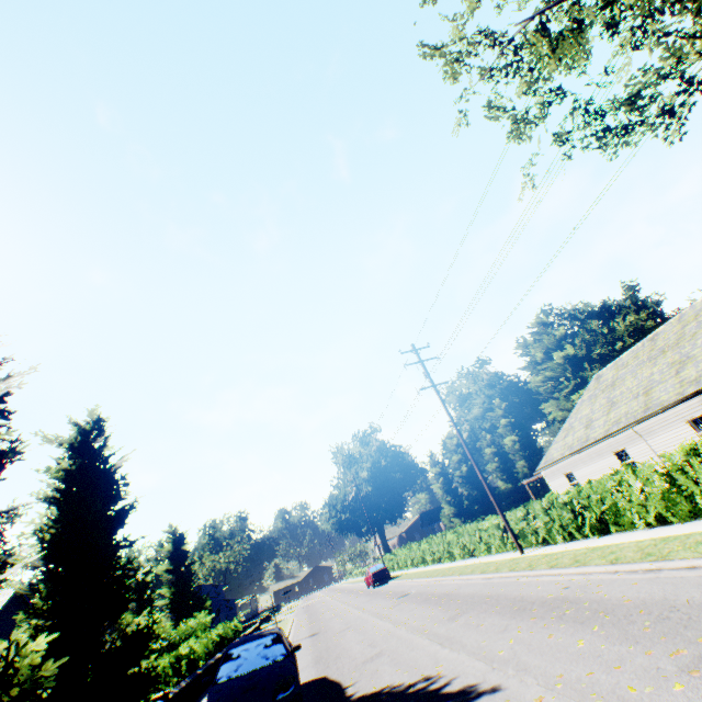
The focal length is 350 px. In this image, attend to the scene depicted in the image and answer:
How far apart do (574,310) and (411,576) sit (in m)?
74.2

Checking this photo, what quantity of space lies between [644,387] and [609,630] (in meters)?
19.8

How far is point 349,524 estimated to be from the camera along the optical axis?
64.0 m

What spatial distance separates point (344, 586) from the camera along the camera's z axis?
58344mm

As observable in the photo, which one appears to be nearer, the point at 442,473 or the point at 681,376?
the point at 681,376

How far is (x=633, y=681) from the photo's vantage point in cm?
419

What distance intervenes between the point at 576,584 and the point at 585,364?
4832cm

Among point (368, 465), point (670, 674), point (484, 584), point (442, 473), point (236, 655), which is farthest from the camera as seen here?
point (368, 465)

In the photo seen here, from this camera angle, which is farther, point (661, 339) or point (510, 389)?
point (510, 389)

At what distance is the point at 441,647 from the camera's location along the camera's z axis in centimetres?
823

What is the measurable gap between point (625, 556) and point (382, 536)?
6480cm

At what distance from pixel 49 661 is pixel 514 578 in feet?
42.3

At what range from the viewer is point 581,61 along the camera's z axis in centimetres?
1210

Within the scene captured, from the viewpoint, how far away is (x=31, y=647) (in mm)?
6996

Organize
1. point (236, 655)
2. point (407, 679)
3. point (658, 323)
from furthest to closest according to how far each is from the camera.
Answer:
point (658, 323), point (236, 655), point (407, 679)

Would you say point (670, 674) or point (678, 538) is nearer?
point (670, 674)

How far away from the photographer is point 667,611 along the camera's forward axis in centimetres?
554

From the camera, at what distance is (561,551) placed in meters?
12.9

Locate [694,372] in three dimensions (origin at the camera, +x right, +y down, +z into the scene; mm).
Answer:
(16961, 1055, 17312)

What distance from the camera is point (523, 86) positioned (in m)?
14.4

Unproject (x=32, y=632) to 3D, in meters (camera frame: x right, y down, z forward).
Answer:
(-9.48, 8.37, 10.45)

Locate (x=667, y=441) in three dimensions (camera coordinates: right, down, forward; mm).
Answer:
(16735, 4786, 18562)

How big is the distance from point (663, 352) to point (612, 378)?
4253 mm
